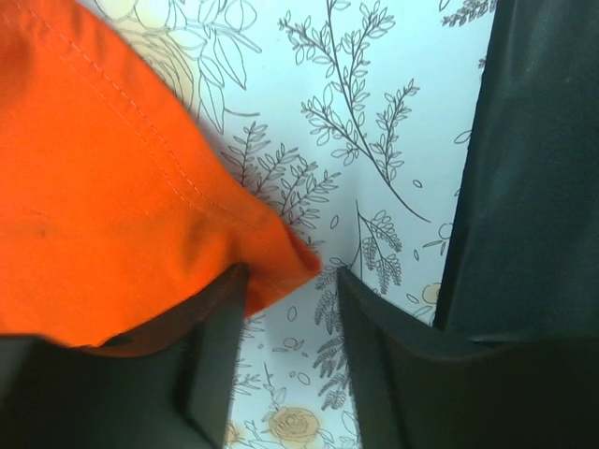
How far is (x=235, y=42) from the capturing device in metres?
0.12

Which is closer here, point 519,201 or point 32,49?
point 32,49

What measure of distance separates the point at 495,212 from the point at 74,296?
0.18 meters

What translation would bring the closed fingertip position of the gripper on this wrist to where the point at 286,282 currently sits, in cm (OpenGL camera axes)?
(-0.1, -0.5, -0.1)

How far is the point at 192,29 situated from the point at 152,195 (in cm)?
5.9

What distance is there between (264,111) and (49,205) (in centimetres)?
9.1

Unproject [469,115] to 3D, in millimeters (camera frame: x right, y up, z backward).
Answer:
(60, 38, -124)

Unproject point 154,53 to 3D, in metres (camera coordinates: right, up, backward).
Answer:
(-0.045, 0.057, -0.118)

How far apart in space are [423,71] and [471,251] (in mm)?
73

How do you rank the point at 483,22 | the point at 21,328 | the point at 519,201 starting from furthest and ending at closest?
the point at 21,328, the point at 519,201, the point at 483,22

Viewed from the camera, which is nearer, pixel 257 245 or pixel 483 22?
pixel 483 22

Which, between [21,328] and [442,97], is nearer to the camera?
[442,97]

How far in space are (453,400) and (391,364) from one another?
0.02 meters

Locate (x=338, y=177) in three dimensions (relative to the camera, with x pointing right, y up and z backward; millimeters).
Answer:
(17, 19, -135)

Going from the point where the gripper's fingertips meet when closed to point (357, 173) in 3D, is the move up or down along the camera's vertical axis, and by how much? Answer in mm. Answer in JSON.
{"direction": "up", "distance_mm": 38}

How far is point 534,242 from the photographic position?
14.5 cm

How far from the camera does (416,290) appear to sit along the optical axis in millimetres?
155

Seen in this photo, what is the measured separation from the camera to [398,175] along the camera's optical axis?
13.4 centimetres

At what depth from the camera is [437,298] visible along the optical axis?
157 millimetres

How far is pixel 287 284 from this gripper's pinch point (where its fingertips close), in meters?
0.006

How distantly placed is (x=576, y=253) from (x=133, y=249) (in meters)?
0.18

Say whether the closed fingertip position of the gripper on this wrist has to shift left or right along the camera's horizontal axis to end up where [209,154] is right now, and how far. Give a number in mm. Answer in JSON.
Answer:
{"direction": "left", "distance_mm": 28}

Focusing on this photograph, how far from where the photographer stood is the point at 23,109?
12.5cm

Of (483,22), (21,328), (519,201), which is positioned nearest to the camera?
(483,22)

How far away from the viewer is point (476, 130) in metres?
0.13

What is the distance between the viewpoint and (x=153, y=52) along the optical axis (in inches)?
4.66

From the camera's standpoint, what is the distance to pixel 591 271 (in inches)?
5.90
